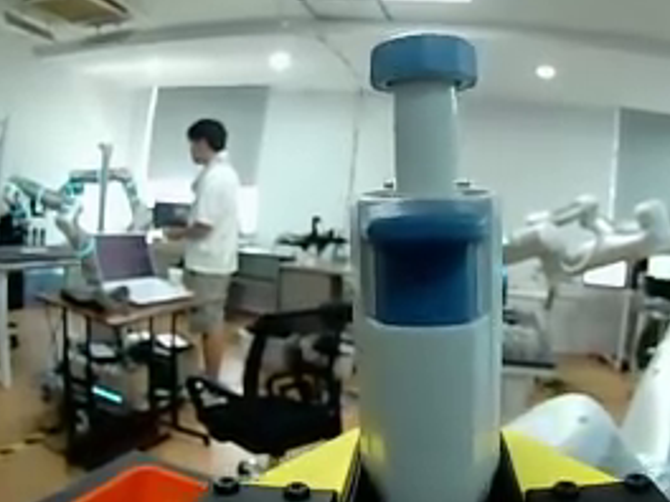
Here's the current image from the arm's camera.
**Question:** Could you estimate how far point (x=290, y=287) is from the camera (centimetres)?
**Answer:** 416.4 centimetres

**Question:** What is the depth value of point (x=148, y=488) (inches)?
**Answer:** 22.7 inches

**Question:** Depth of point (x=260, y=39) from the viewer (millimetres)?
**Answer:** 4044 millimetres

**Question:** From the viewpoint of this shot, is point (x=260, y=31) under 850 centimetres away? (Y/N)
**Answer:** Y

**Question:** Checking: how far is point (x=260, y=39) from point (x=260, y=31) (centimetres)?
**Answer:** 9.2 centimetres

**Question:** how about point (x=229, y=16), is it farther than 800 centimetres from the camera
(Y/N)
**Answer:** N

